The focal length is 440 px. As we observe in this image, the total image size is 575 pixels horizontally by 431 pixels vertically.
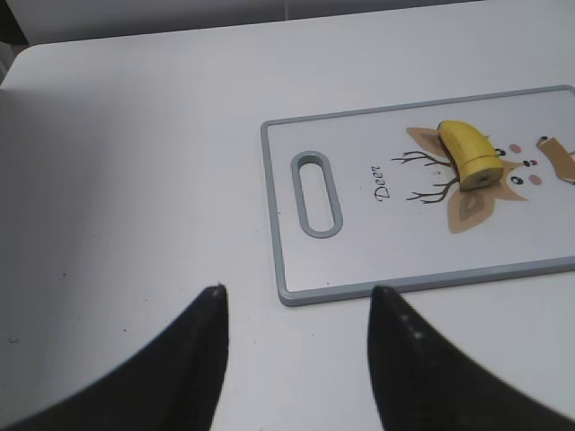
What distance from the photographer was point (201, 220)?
41.5 cm

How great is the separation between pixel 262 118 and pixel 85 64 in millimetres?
267

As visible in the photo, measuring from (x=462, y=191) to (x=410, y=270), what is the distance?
104mm

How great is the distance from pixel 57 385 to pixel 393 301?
1.015 feet

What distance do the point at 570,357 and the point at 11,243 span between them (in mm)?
472

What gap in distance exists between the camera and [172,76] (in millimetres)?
562

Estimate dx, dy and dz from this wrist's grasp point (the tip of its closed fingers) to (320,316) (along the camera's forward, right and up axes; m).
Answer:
(0.229, 0.023, -0.060)

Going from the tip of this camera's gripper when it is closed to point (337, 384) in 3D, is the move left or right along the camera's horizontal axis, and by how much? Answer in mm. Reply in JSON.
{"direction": "right", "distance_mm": 33}

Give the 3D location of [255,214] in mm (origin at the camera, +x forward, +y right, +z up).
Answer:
(417, -31, -13)

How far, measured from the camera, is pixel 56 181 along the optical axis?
456 mm

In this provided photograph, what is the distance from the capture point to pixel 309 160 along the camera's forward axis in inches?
17.90

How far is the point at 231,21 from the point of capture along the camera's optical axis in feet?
2.21

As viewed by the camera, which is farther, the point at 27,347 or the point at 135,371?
the point at 27,347

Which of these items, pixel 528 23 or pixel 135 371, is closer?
pixel 135 371

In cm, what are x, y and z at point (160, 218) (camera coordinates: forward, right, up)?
(41.8, -12.1, -1.7)

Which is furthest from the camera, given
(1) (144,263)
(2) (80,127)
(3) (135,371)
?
(2) (80,127)

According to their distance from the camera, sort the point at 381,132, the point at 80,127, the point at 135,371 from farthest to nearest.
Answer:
the point at 80,127
the point at 381,132
the point at 135,371

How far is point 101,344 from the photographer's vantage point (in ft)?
1.13

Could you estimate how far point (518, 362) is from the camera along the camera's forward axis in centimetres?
32.2

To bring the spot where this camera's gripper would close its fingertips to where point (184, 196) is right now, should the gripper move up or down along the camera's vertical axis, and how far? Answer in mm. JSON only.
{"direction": "up", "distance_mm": 36}

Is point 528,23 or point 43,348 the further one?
point 528,23

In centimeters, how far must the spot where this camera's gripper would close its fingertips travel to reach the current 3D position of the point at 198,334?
3.2

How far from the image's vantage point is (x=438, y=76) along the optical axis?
53.3cm

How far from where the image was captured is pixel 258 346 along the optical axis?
33.7 centimetres

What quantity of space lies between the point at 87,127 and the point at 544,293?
0.48 meters

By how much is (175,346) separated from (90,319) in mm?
306

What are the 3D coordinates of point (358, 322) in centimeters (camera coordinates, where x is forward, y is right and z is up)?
(34.5, 5.5, -9.6)
